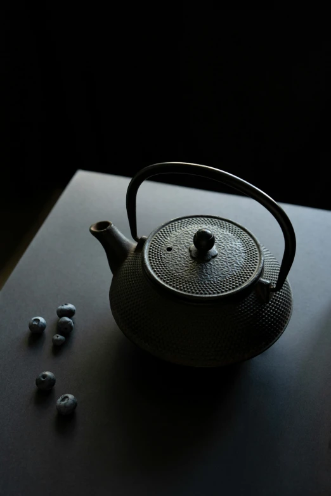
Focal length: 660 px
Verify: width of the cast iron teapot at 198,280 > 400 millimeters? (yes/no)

no

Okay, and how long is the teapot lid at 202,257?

approximately 91 millimeters

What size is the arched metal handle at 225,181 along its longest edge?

approximately 123 millimeters

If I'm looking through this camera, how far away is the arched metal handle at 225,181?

approximately 470 millimeters

